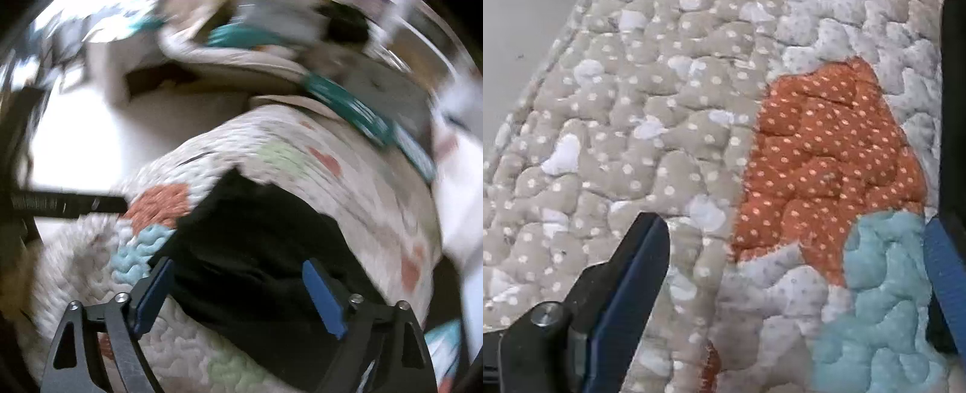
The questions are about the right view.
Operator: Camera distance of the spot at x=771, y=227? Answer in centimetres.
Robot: 16.1 cm
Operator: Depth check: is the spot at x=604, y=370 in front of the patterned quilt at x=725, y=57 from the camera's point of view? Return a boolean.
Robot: True
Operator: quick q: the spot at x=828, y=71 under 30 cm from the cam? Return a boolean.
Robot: True
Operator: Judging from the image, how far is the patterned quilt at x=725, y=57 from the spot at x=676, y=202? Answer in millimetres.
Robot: 63 mm
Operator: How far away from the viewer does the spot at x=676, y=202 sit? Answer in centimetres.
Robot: 15.8 cm
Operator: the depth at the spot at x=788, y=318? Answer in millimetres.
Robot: 155 mm
